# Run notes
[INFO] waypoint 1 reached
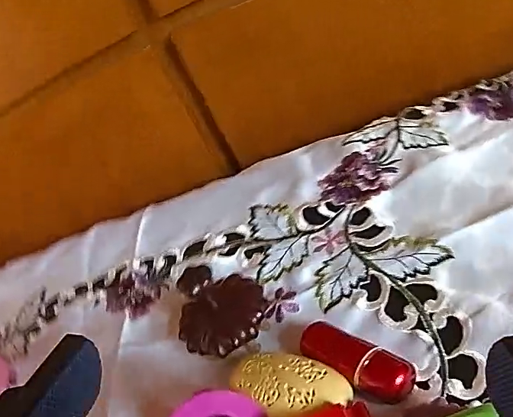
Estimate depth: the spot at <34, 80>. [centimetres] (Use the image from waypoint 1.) Close to 44.7 centimeters.
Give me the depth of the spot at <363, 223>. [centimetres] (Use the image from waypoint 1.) Its depth is about 34.0 centimeters.
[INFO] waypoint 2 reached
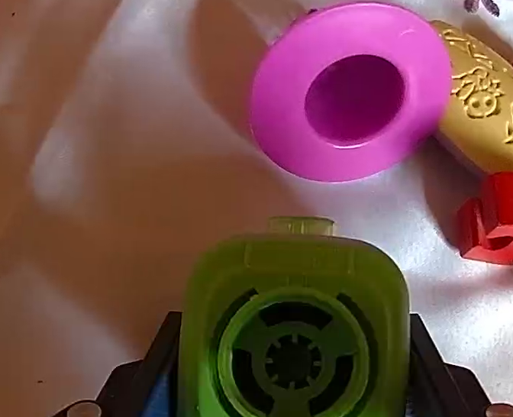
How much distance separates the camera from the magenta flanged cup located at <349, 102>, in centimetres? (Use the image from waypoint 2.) Roughly 12.8 centimeters from the viewpoint.
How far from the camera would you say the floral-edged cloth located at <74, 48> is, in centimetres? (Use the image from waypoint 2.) That's 15.3 centimeters.
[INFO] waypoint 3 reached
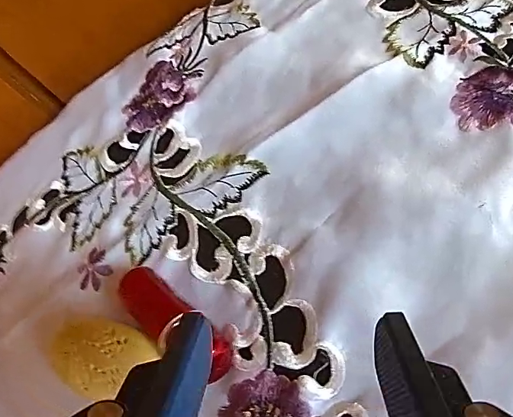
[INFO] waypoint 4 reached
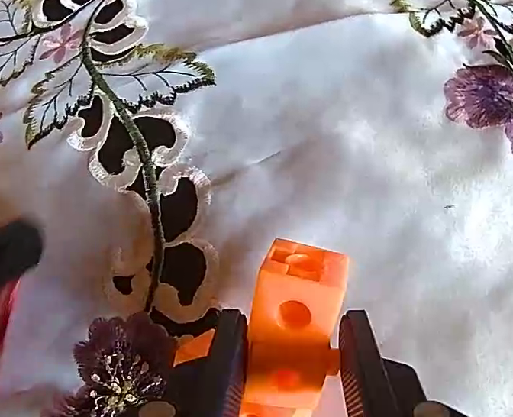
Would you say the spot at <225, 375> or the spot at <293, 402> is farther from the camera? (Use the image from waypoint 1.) The spot at <225, 375> lies farther out.
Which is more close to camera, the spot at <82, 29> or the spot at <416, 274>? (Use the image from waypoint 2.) Going with the spot at <416, 274>.
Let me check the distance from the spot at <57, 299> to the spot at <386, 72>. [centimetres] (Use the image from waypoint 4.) The distance is about 16.1 centimeters.
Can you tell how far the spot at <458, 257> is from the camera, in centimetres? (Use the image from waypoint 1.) I'd estimate 28.0 centimeters.
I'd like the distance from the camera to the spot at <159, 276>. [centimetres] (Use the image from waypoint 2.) Somewhere near 12.7 centimeters.
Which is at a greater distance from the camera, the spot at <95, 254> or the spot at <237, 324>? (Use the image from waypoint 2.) The spot at <95, 254> is farther.
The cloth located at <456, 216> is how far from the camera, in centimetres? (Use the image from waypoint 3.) Its depth is about 18.3 centimeters.
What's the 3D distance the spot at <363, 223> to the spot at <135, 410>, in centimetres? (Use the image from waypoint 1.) ~21.2 centimeters
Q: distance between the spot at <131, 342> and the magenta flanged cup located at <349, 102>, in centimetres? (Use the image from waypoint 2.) My estimate is 8.9 centimeters.
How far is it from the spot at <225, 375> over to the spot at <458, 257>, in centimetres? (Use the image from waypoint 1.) Approximately 16.9 centimeters.
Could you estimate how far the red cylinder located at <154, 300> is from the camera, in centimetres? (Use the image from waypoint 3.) Close to 21.8 centimeters.
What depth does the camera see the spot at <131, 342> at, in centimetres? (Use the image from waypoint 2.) About 12.0 centimeters.
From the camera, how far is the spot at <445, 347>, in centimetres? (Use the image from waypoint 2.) 12.2 centimeters, roughly.
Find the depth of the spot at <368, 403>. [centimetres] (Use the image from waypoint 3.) About 16.5 centimeters.
